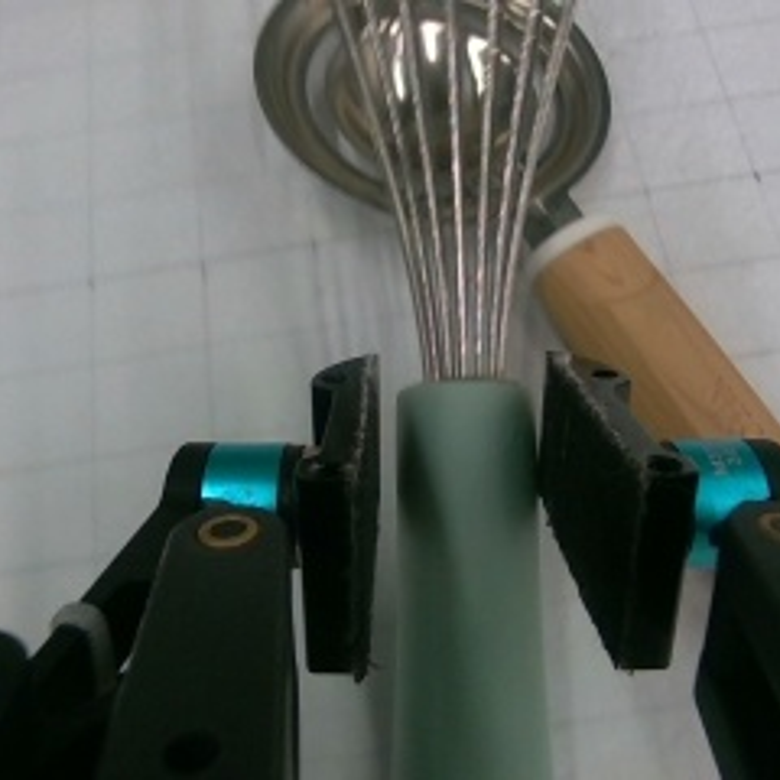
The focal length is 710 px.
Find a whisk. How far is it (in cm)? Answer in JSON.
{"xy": [459, 495], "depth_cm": 8.7}
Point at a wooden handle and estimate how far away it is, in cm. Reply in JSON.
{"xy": [625, 323], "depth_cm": 11.9}
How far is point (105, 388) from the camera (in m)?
0.14
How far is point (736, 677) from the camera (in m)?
0.06
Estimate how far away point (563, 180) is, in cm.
13.8
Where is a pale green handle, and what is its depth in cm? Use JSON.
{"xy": [469, 658], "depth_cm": 8.2}
